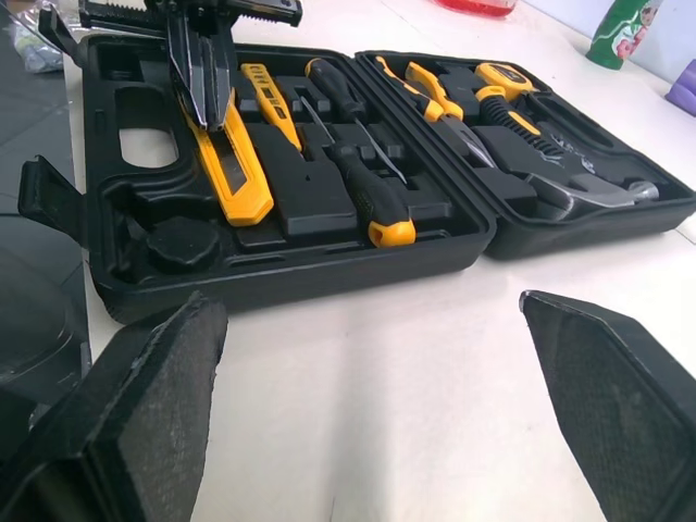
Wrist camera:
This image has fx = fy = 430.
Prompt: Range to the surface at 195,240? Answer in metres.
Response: 0.189 metres

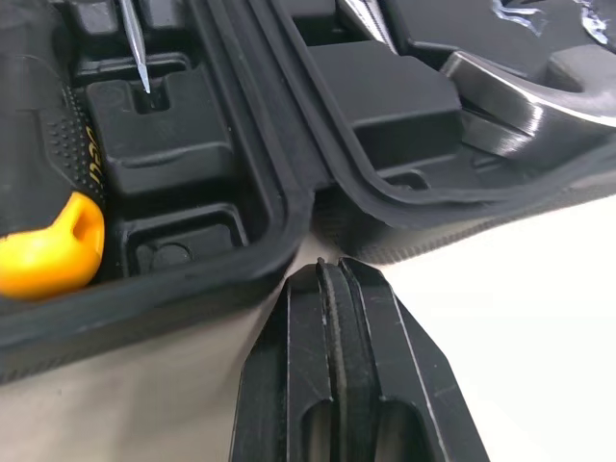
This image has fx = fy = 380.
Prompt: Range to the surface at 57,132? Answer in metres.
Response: 0.085 metres

